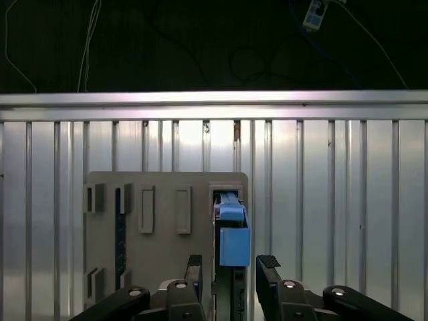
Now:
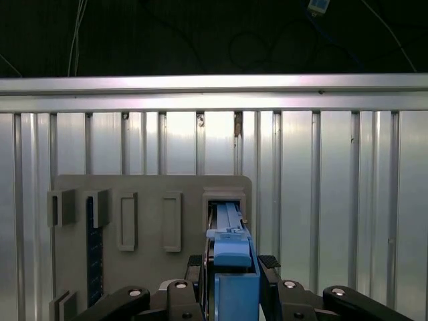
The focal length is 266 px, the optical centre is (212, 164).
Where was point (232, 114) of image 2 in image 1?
[232, 122]
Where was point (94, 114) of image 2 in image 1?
[120, 122]
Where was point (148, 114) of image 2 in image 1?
[164, 122]
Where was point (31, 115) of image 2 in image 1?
[69, 123]
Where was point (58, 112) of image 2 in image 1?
[90, 121]
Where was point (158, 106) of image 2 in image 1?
[172, 116]
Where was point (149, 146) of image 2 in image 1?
[164, 149]
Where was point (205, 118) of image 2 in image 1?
[210, 126]
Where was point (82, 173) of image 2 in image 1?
[110, 170]
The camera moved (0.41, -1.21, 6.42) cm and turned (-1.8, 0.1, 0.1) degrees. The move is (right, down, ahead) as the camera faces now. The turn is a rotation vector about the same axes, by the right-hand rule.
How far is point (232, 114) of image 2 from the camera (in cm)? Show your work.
Match in image 1: (232, 122)
Lens distortion: small
Without the rotation = (232, 122) rotated by (1.8, -0.1, -0.1) degrees = (232, 113)
Disparity in y = 113 − 114 = -1 px, too small to triangulate
Depth by eye ≈ 27.7 cm
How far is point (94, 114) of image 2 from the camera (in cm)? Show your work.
Match in image 1: (120, 122)
Lens distortion: small
Without the rotation = (120, 122) rotated by (1.8, -0.1, -0.1) degrees = (119, 114)
Disparity in x = 119 − 94 = 25 px
Pixels from centre = 119 − 212 = -93 px
Depth = (focal length × move right − pixels from centre × move ahead) / disparity = (266 × 0.41 − (-93) × 6.42) / 25 = (109.06 − (-597.06)) / 25 = 706.12 / 25 = 28.2 cm
